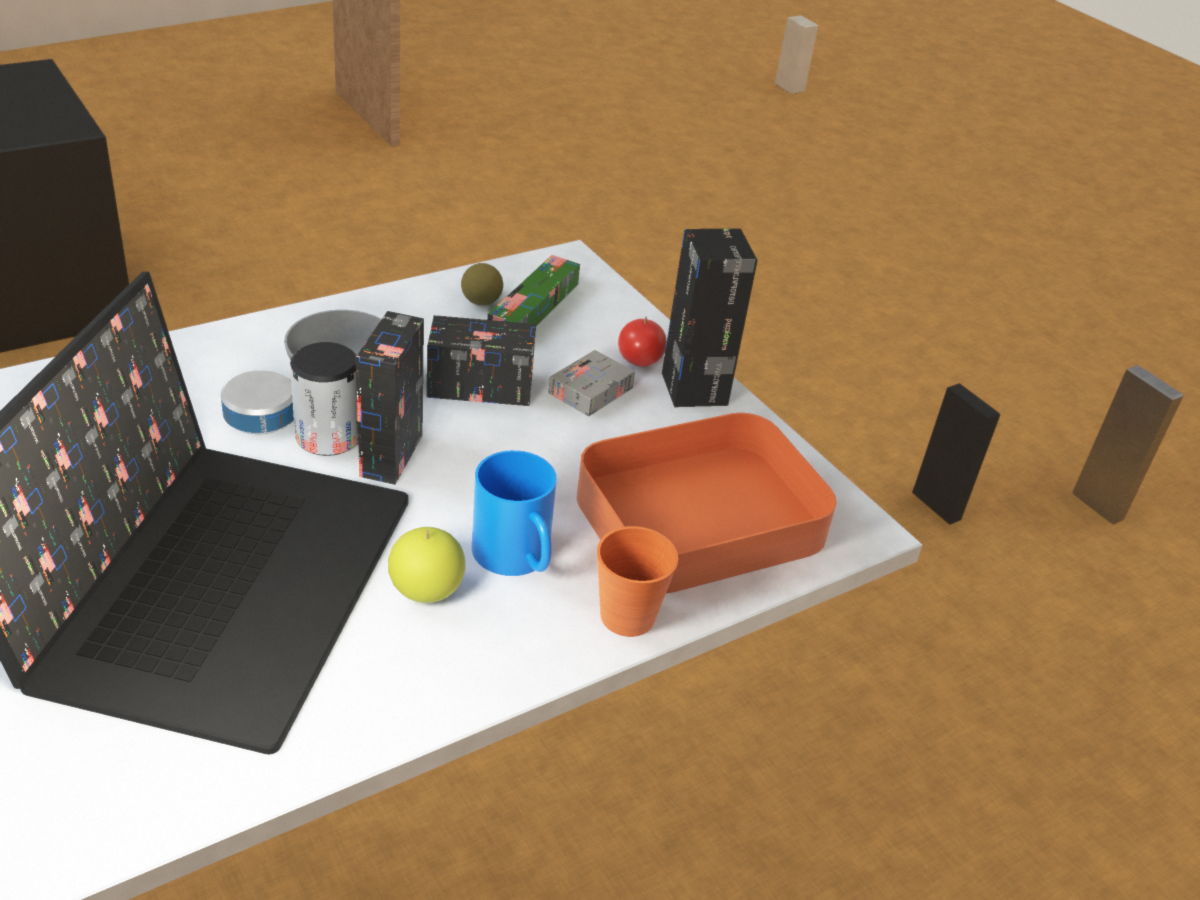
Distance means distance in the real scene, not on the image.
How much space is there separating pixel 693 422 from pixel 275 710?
1.886 feet

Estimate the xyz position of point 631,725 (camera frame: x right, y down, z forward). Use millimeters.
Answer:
(58, 504, 2285)

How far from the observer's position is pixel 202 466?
135.7 cm

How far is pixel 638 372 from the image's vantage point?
1.599 m

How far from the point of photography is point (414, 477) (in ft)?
4.578

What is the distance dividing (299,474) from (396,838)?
3.031ft

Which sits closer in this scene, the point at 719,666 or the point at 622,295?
the point at 622,295

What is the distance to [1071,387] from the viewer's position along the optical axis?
3311 millimetres

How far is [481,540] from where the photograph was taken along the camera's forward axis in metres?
1.276

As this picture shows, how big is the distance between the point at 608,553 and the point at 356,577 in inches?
9.98

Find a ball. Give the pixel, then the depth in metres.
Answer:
(482, 284), 1.645 metres

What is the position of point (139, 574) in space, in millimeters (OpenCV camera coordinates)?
(-450, 122, 1222)

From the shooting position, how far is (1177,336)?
3574mm

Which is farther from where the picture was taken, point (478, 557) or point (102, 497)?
point (478, 557)

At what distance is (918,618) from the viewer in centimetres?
257.6

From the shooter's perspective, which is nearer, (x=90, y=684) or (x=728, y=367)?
(x=90, y=684)

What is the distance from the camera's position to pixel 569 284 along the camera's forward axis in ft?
5.636

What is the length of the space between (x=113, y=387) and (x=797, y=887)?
1401mm
